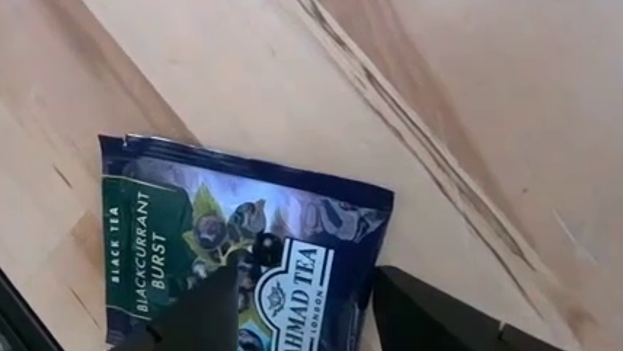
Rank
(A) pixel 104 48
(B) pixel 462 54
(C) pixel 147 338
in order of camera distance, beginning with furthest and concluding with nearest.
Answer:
(A) pixel 104 48
(B) pixel 462 54
(C) pixel 147 338

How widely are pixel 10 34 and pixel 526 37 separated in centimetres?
11.6

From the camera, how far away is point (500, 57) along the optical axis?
0.279 feet

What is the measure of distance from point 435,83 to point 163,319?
0.06 metres

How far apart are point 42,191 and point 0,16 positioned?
45 mm

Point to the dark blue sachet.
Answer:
[245, 275]

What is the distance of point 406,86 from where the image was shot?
0.298 ft

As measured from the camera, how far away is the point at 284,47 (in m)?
0.10

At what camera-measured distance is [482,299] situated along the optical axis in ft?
0.31

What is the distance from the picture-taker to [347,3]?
0.09 meters

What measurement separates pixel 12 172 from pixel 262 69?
8.0 centimetres

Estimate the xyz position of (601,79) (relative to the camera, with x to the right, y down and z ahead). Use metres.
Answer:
(0.047, -0.015, 0.082)

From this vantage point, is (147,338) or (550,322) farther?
(550,322)

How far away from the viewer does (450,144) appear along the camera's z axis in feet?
0.30

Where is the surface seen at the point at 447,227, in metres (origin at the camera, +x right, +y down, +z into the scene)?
(0.026, 0.010, 0.093)

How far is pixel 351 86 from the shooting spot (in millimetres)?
94

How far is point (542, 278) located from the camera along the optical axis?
90 mm

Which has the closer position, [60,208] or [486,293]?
[486,293]
